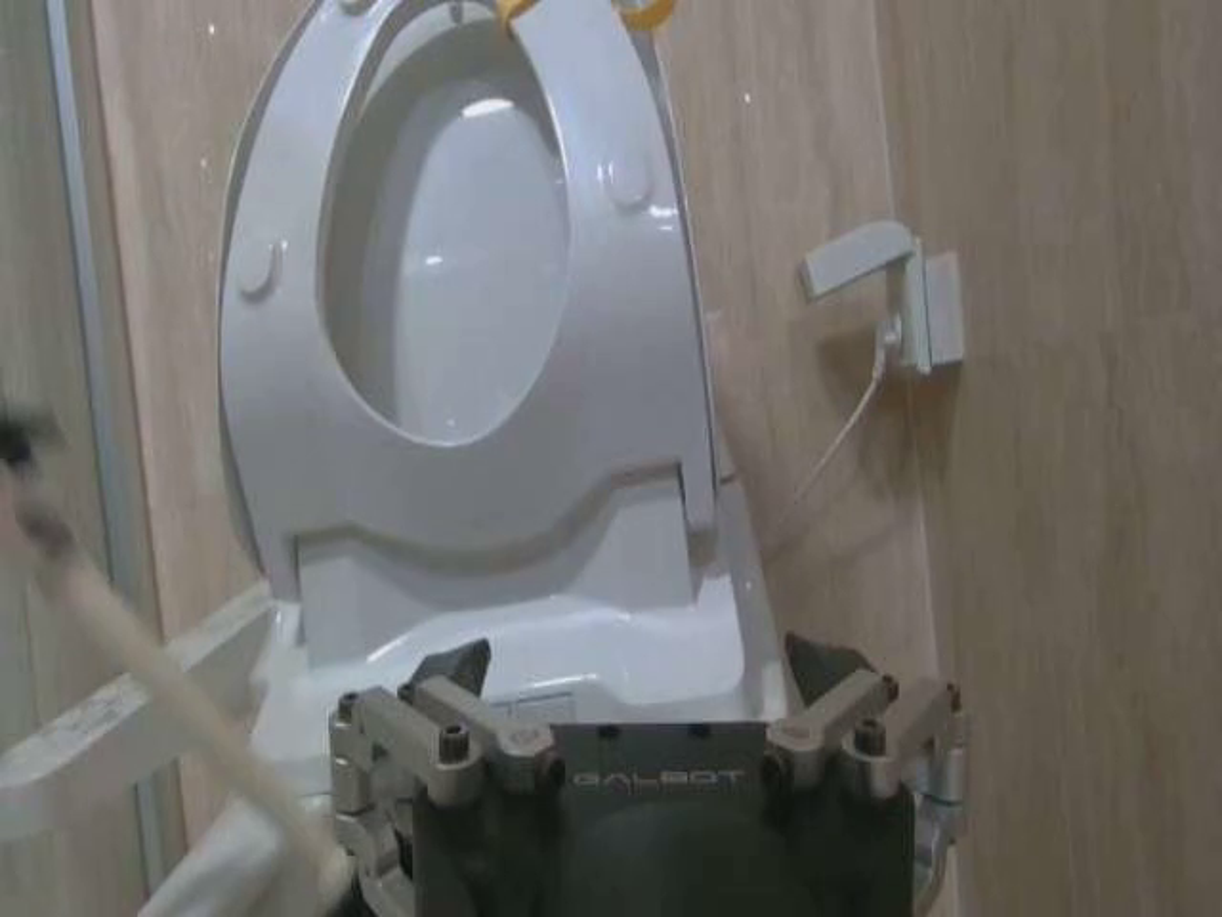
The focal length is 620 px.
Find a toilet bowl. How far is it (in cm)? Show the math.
Location: (472, 447)
Opposite edges: (223, 410), (700, 334)
Size in pixels = √((700 − 223)² + (410 − 334)²) = 483 px
Real size ≈ 36.8 cm
Depth = focal length × real size / size in pixels = 620 × 36.8 / 483 = 47.2 cm
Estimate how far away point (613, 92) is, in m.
0.468
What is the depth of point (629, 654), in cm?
41.8
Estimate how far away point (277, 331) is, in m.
0.472
